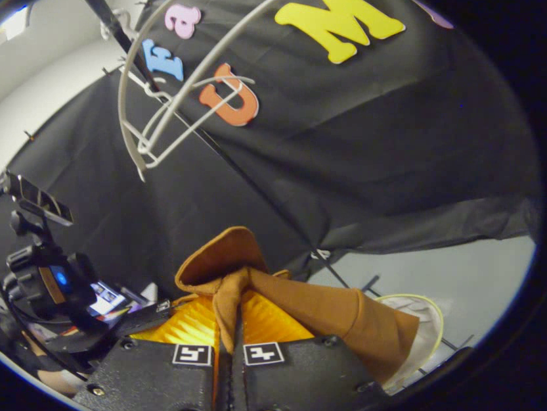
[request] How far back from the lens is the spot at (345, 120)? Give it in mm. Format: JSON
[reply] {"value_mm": 641}
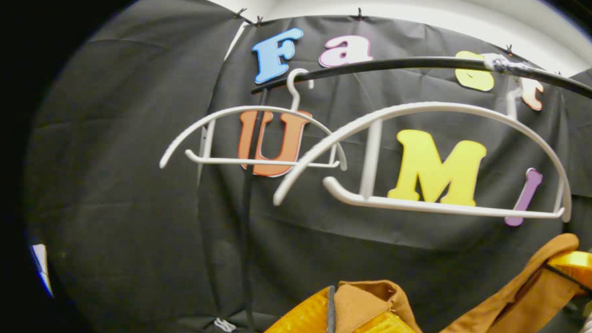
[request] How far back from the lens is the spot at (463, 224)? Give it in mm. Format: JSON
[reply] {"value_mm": 528}
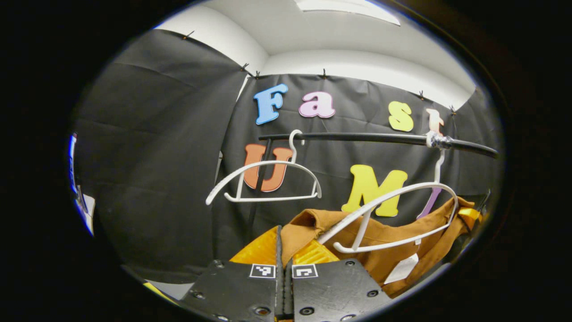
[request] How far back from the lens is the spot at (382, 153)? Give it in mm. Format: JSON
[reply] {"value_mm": 625}
